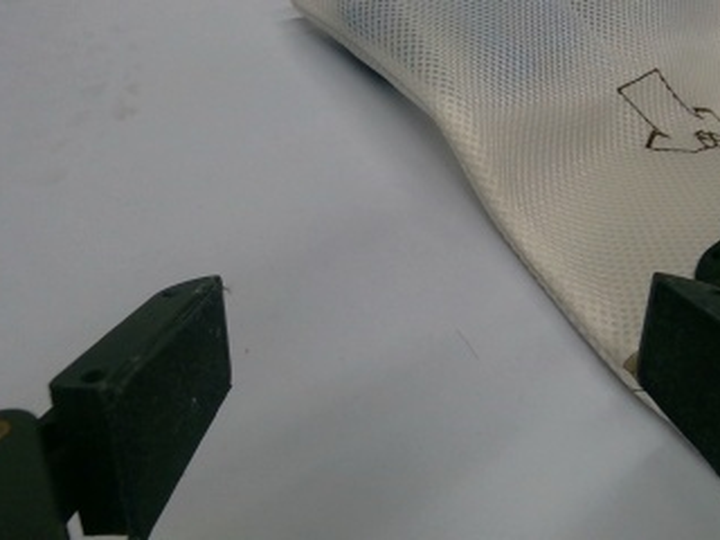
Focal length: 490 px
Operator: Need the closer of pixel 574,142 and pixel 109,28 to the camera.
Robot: Of pixel 574,142 and pixel 109,28, the one in front from the camera's view is pixel 574,142.
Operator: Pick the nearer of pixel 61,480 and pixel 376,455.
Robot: In the comparison between pixel 61,480 and pixel 376,455, the closer to the camera is pixel 61,480.
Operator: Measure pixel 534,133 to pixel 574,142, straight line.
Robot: From pixel 534,133 to pixel 574,142 it is 0.9 in.
